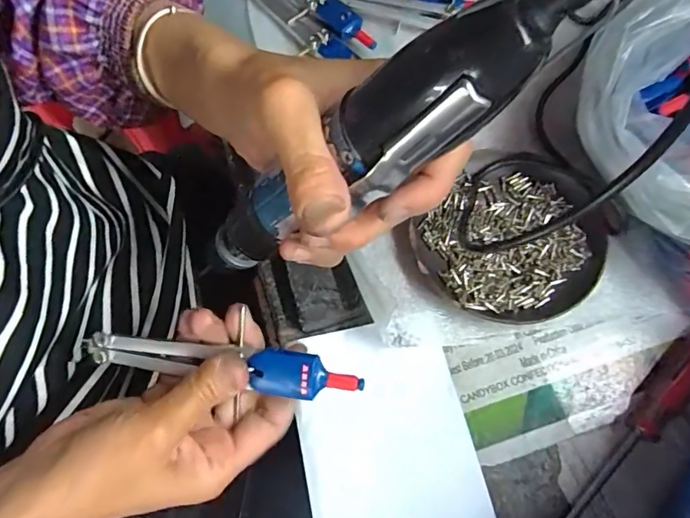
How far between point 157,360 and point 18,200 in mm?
106

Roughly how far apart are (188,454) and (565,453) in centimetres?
20.4

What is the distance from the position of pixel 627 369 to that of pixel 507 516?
11.2 cm

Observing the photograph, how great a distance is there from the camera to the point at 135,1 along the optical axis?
0.882ft

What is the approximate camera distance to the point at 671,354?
0.30 metres

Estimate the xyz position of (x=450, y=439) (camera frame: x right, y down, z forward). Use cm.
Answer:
(6.1, 10.3, 28.7)

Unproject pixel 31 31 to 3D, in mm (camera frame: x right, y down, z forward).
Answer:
(-181, -131, 289)

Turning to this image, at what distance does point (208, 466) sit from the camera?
23.5 centimetres

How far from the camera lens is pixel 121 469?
0.22 metres

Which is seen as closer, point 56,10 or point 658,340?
point 56,10

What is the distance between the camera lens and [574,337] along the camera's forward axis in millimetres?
304

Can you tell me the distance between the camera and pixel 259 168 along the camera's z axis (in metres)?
0.25

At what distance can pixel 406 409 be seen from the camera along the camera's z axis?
0.30 metres

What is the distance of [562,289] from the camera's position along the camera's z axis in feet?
0.99

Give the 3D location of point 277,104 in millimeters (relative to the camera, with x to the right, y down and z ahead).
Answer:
(-25, -56, 184)

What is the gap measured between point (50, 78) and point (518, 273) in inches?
12.21

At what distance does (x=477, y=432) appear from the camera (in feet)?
0.95

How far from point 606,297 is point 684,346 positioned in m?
0.05

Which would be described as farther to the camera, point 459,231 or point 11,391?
point 459,231

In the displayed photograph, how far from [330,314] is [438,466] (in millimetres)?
106
